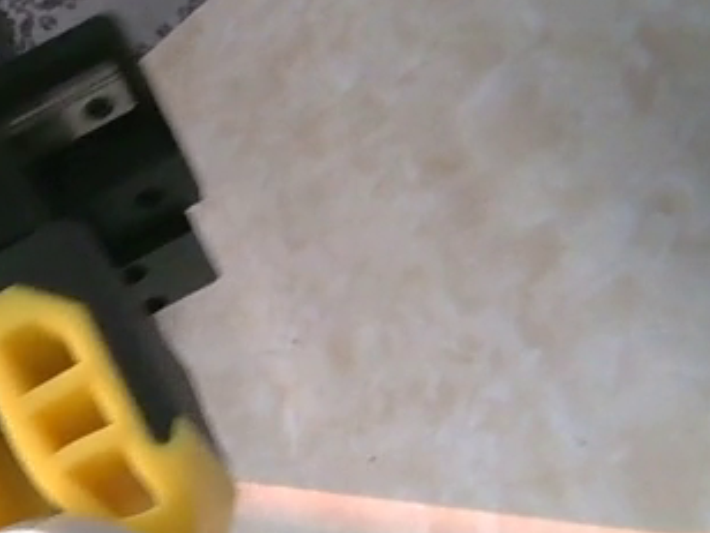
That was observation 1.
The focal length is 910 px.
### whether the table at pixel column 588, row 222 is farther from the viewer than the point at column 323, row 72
no

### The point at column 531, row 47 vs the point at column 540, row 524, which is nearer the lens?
the point at column 540, row 524

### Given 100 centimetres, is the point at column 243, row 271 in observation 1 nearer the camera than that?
yes

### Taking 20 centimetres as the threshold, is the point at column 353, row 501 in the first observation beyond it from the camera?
yes

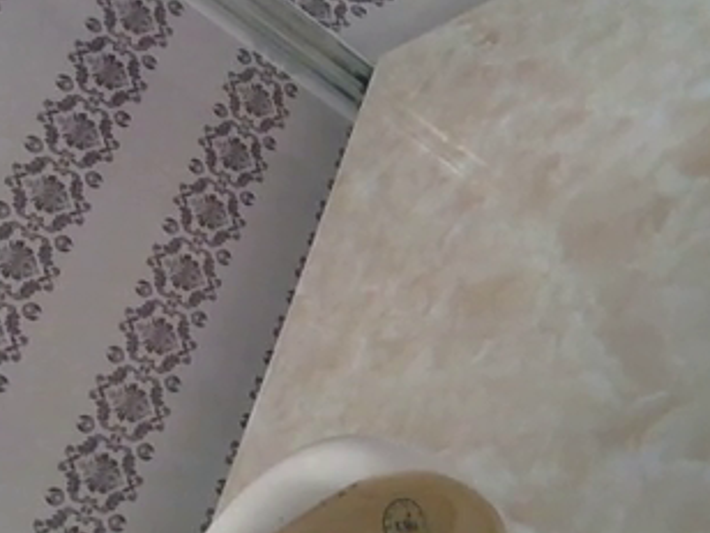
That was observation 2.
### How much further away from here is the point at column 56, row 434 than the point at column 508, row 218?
9.0 centimetres

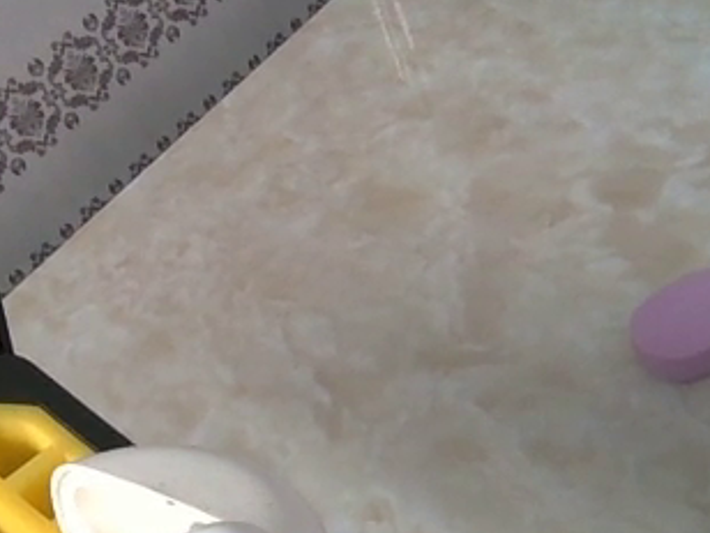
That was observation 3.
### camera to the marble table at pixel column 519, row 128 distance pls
61.6 centimetres

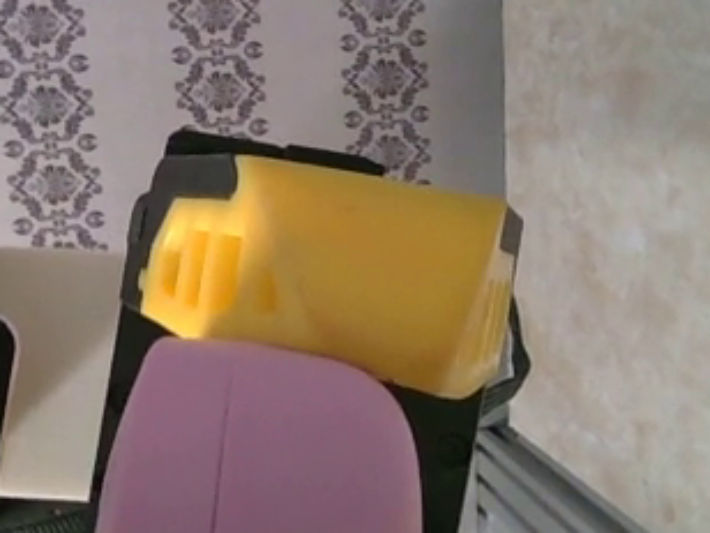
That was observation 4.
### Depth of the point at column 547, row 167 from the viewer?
64.4 centimetres

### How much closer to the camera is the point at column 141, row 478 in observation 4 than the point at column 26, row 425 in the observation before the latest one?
6.5 centimetres

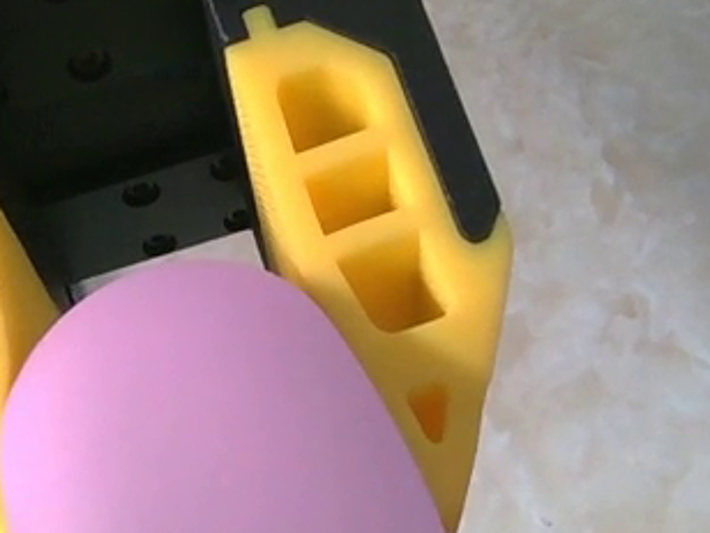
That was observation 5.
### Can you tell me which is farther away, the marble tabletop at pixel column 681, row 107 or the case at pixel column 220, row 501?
the marble tabletop

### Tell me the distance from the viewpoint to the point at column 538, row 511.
41.3 centimetres

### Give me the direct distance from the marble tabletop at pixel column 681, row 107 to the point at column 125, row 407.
47.4 centimetres

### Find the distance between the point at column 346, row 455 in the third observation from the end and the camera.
48.4 centimetres

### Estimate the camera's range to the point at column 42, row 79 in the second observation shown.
70.2 centimetres

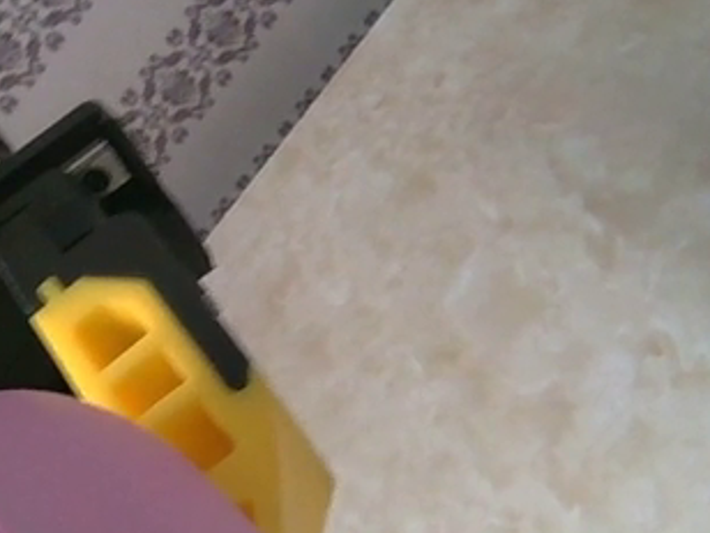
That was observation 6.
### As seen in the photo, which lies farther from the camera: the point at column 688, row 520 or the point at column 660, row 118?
the point at column 660, row 118

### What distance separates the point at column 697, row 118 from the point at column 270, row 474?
42.0 centimetres

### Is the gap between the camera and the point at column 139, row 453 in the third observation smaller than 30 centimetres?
yes

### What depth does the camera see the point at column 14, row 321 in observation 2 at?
66.3 centimetres

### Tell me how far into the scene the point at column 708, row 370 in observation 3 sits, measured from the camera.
44.8 centimetres

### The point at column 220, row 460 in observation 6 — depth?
13.8 centimetres

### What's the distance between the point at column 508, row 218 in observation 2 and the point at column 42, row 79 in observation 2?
38.3 centimetres

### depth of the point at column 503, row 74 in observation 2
66.6 centimetres

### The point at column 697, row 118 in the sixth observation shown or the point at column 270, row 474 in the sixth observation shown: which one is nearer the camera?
the point at column 270, row 474 in the sixth observation shown

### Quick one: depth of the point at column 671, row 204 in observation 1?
41.6 centimetres

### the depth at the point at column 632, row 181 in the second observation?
51.6 centimetres

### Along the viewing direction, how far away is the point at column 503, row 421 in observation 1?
41.0 centimetres

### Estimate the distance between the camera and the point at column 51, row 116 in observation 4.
67.0 centimetres

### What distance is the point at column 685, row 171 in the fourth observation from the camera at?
50.1 centimetres

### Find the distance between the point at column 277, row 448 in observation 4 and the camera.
8.4 centimetres

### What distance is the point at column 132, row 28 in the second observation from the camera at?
75.9 centimetres

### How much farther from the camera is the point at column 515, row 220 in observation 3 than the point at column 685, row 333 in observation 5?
12.4 centimetres

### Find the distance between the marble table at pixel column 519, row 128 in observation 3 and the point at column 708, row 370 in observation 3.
22.5 centimetres

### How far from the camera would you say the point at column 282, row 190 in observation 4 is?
10.9 centimetres

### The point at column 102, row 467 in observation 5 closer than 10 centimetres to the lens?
yes

